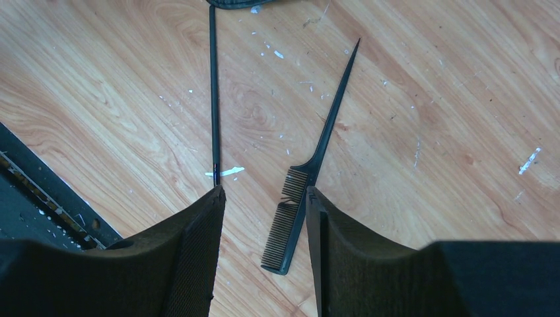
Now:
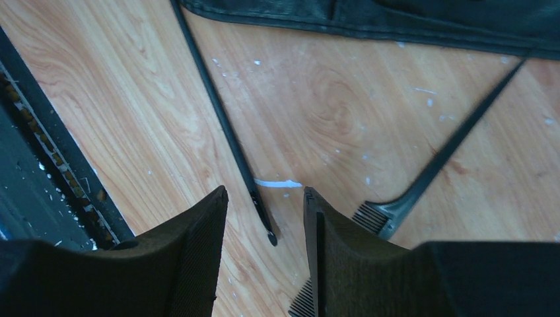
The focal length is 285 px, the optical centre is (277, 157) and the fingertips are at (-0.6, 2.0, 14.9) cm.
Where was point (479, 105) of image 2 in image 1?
[341, 82]
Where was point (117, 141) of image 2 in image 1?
[101, 174]
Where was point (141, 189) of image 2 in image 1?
[127, 206]
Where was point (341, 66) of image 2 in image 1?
[248, 79]
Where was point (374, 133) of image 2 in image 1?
[282, 118]
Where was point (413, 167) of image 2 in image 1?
[314, 134]
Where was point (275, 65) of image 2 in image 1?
[203, 90]
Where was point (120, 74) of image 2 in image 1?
[92, 124]
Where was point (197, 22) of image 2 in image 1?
[143, 73]
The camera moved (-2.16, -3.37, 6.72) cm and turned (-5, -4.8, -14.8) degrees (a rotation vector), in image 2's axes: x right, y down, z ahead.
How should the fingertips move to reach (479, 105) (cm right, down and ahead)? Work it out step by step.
In image 1: (341, 82)
Lens distortion: small
Without the rotation = (341, 82) rotated by (5, 4.8, 14.8) degrees = (390, 76)
Parallax in x = 390 - 479 = -89 px
Pixels from centre = 390 - 277 = 113 px
Depth = (focal length * move right - pixels from centre * move ahead) / parallax = (285 * (-2.16) - 113 * 6.72) / (-89) = (-615.6 - 759.36) / (-89) = -1374.96 / (-89) = 15.4 cm
Right of the camera = (x - centre x) * depth / focal length = (479 - 277) * 15.4 / 285 = 10.9 cm
Down from the camera = (y - centre y) * depth / focal length = (105 - 157) * 15.4 / 285 = -2.8 cm
Offset = (right, down, depth) - fingertips = (10.9, -2.8, 15.4) - (-0.6, 2.0, 14.9) = (11.5, -4.8, 0.5) cm
Between the fingers? no
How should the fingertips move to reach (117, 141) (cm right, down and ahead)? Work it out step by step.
In image 1: (101, 174)
Lens distortion: small
Without the rotation = (101, 174) rotated by (5, 4.8, 14.8) degrees = (136, 108)
Parallax in y = 108 - 141 = -33 px
Pixels from centre = 108 - 157 = -49 px
Depth = (focal length * move down - pixels from centre * move ahead) / parallax = (285 * (-3.37) - (-49) * 6.72) / (-33) = (-960.45 - (-329.28)) / (-33) = -631.17 / (-33) = 19.1 cm
Right of the camera = (x - centre x) * depth / focal length = (117 - 277) * 19.1 / 285 = -10.7 cm
Down from the camera = (y - centre y) * depth / focal length = (141 - 157) * 19.1 / 285 = -1.1 cm
Offset = (right, down, depth) - fingertips = (-10.7, -1.1, 19.1) - (-0.6, 2.0, 14.9) = (-10.1, -3.1, 4.2) cm
Between the fingers? no
